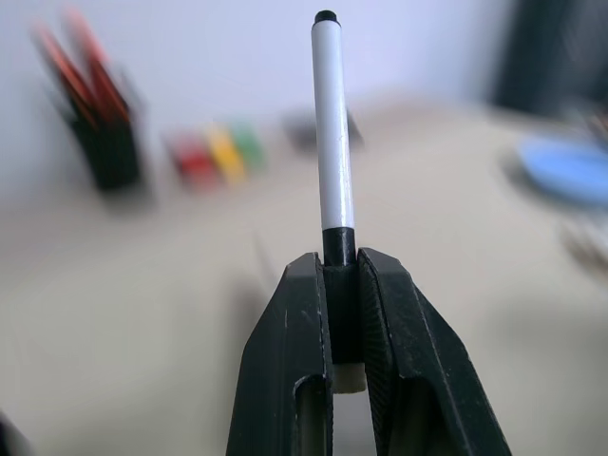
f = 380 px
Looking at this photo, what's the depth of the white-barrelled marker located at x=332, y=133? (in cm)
10.7 centimetres.

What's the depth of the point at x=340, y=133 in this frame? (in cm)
10.8 centimetres.

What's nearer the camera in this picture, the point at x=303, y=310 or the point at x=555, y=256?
The point at x=303, y=310.

